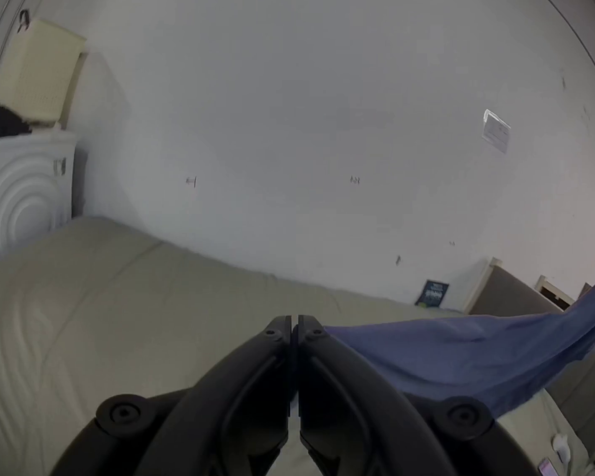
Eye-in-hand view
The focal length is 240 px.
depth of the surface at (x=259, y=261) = 100 cm
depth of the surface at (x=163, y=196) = 90 cm
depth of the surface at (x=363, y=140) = 87 cm
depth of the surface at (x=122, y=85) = 72 cm
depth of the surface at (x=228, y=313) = 66 cm
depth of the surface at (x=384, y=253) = 103 cm
